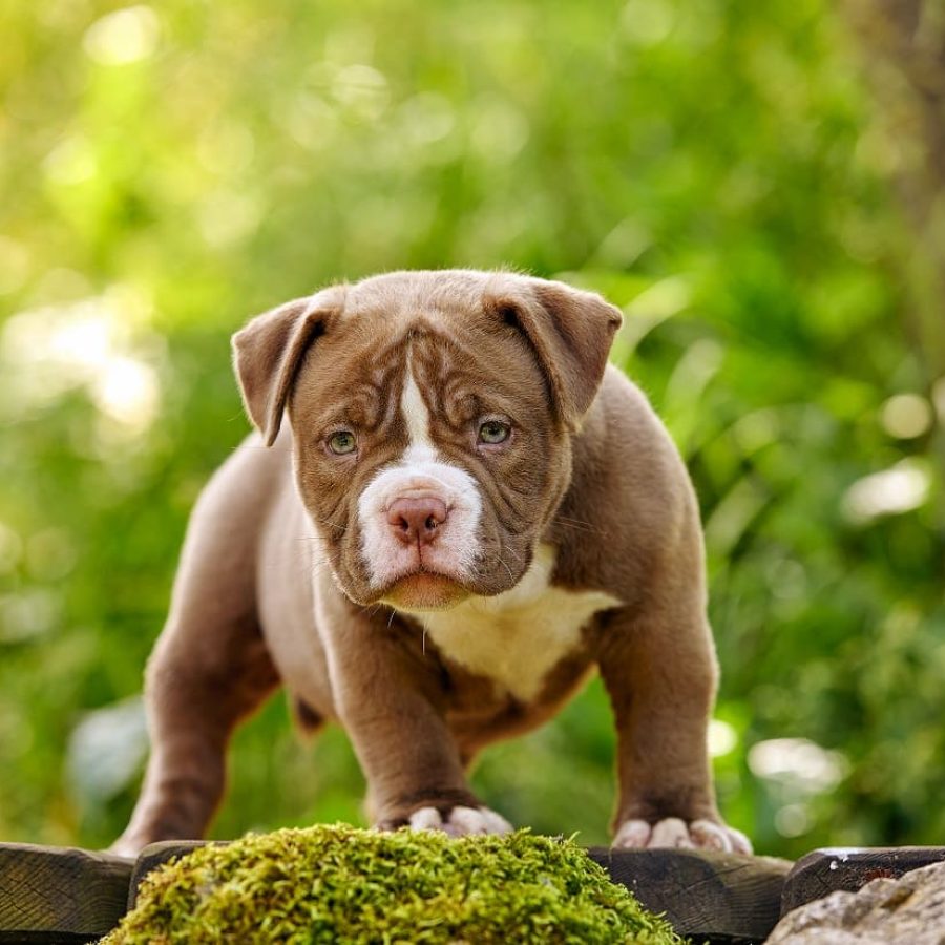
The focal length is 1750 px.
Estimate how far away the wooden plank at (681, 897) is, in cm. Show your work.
Edges: (587, 854), (790, 872)
Physical size ≈ 38.6 cm
Apparent size = √((790 − 587)² + (872 − 854)²) = 204 px
Distance = focal length × physical size ÷ apparent size = 1750 × 38.6 ÷ 204 = 331.1 cm
